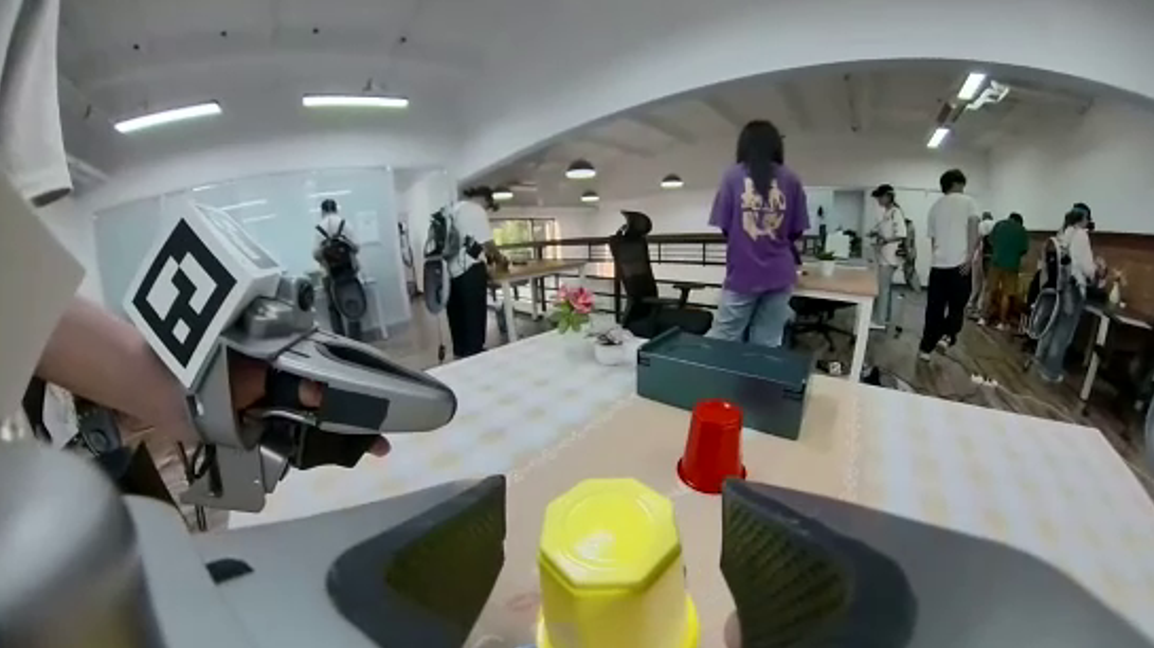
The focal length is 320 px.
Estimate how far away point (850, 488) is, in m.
0.266
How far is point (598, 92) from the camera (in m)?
2.454
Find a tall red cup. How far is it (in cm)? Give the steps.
Position in the image: (712, 458)
Edge pixels: (687, 446), (740, 446)
Span in pixels = 740 - 687 = 53 px
True span ≈ 5.1 cm
Distance = focal length × true span / span in pixels = 320 × 5.1 / 53 = 30.8 cm
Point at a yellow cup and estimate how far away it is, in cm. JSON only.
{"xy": [604, 538], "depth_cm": 9.1}
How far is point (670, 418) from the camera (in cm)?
42.8
